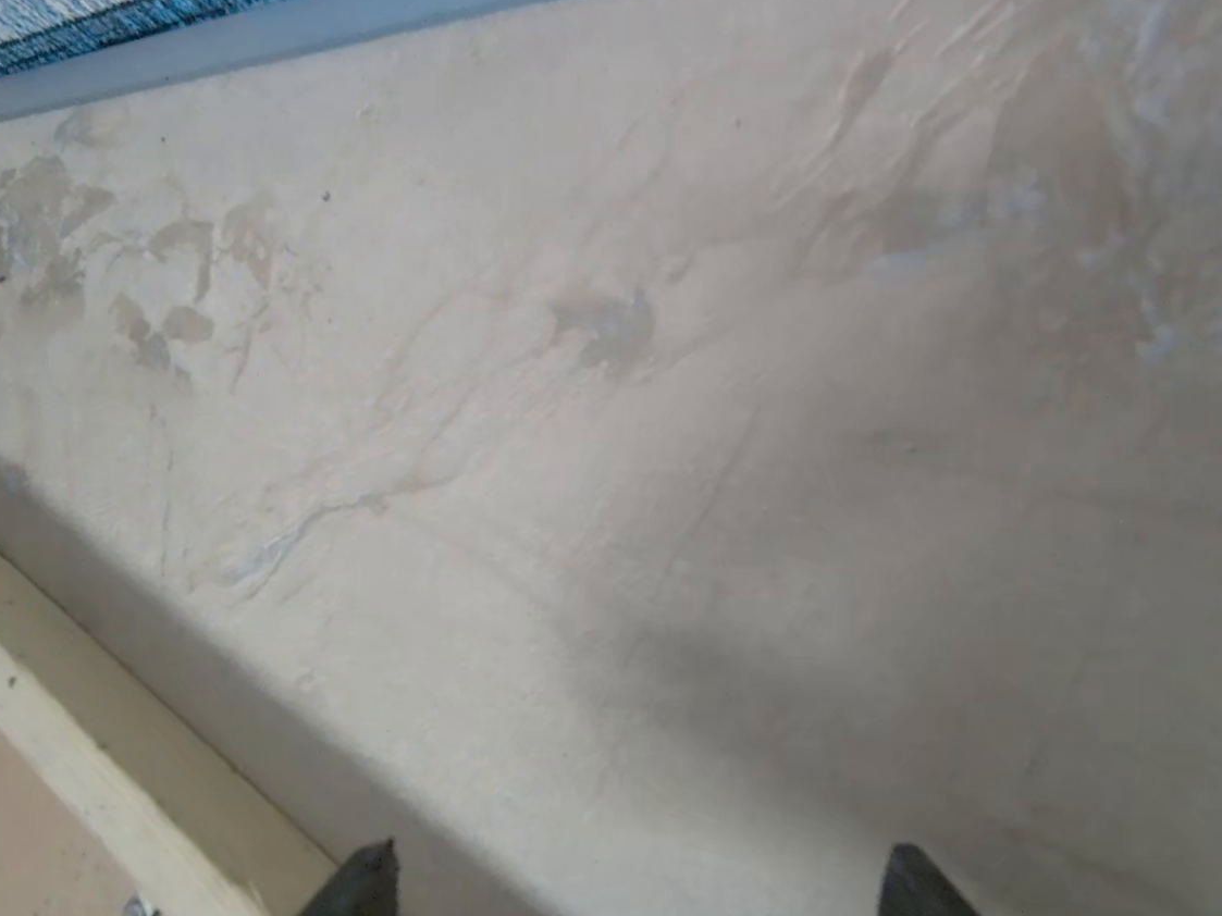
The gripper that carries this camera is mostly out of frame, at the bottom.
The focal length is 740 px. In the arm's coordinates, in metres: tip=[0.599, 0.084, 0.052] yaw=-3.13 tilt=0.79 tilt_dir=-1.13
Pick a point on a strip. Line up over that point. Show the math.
Strip: at (57, 698)
Spot straight below the gripper: (694, 851)
Offset right in the image ~ -0.136 m
Offset up in the image ~ 0.022 m
Image right, in the arm's axes = (cos(yaw), sin(yaw)) = (cos(-3.13), sin(-3.13)) = (-1.000, -0.012)
Image up, in the arm's axes = (-sin(yaw), cos(yaw)) = (0.012, -1.000)
Move = offset right * image right + offset up * image up = -0.136 * (-1.000, -0.012) + 0.022 * (0.012, -1.000) = (0.136, -0.020) m
Goal = tip + move = (0.599, 0.084) + (0.136, -0.020) = (0.735, 0.064) m
Distance to move = sqrt(0.136**2 + (-0.020)**2) = 0.137 m
Already lined up (within 0.02 m)? 0.137 >= 0.02, so no
